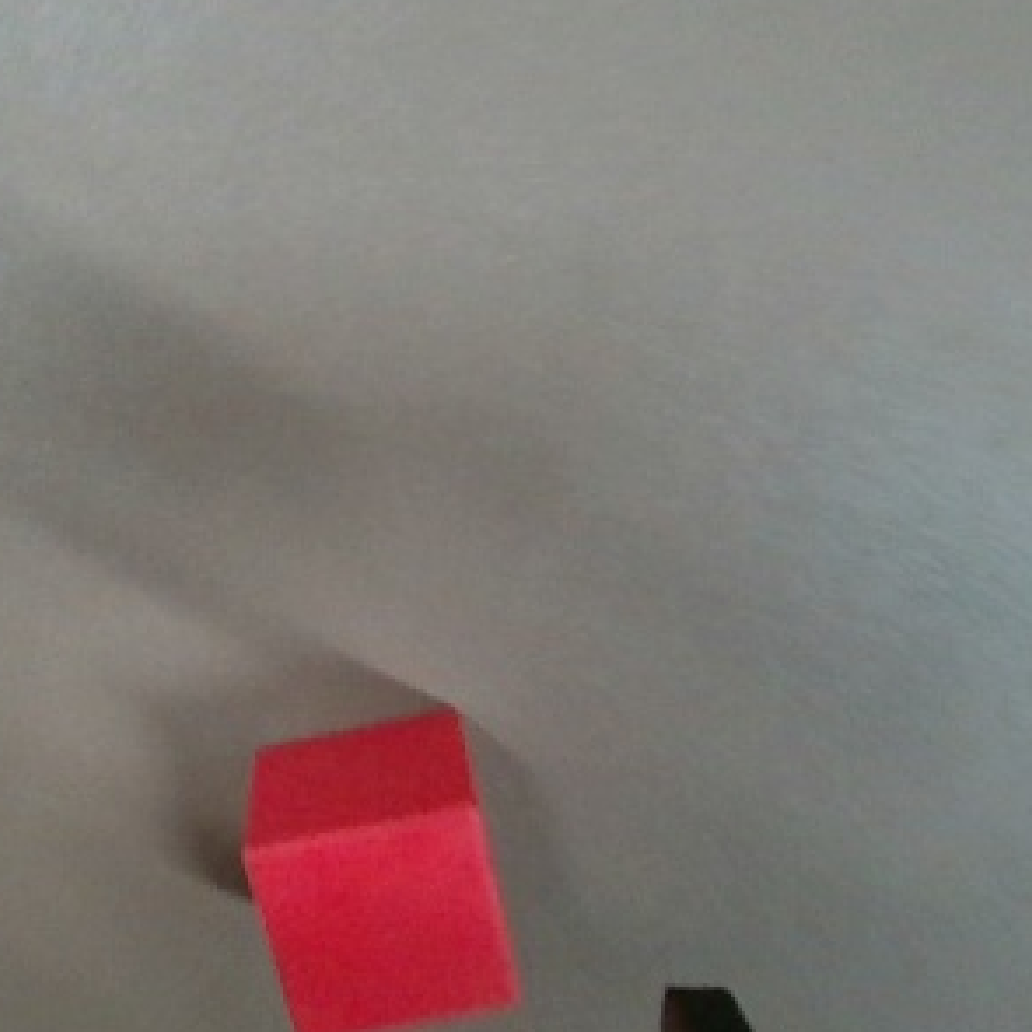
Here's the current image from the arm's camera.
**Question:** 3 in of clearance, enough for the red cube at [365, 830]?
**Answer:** Yes

